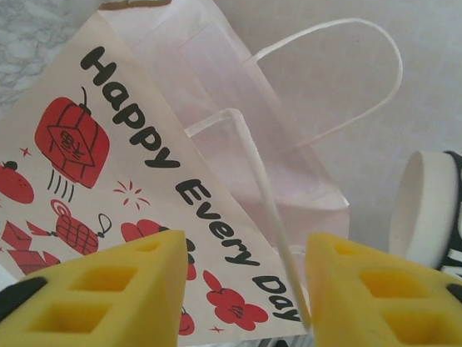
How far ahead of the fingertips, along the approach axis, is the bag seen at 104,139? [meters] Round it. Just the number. 0.08
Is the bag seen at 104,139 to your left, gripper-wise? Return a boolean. True
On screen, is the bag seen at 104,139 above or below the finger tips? Above
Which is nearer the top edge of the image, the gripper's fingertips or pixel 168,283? The gripper's fingertips
